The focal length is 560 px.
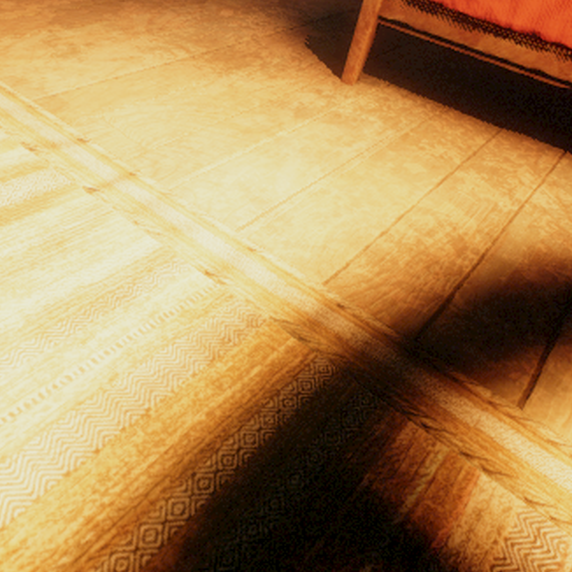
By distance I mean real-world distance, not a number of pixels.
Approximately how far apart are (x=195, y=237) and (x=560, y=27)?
1453 mm

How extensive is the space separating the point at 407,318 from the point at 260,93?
1212mm

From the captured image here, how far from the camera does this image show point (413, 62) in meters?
2.80

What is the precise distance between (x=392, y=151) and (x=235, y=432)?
1.33 meters

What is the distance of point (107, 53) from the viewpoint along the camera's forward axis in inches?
86.2

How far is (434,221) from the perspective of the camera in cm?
174

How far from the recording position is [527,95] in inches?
108

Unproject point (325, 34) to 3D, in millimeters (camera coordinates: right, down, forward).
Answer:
(204, -1351, 2895)

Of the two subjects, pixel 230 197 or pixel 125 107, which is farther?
pixel 125 107

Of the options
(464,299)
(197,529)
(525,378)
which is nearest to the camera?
(197,529)

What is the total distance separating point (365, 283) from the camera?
4.79ft

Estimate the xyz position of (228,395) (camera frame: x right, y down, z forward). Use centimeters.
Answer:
(-11, 20, 107)

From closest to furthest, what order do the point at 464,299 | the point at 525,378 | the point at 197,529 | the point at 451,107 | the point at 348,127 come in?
the point at 197,529
the point at 525,378
the point at 464,299
the point at 348,127
the point at 451,107

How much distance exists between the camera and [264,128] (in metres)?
1.96

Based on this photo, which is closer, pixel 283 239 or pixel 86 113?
pixel 283 239

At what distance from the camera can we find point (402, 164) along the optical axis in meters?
1.97

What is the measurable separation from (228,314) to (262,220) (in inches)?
17.0

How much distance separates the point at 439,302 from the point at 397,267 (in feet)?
0.46

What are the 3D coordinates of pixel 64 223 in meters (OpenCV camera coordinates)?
(-0.54, -0.15, 1.29)

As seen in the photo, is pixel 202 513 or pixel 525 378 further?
pixel 525 378

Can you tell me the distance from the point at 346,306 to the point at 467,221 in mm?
644

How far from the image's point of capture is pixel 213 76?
2.22 m

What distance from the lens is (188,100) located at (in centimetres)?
201
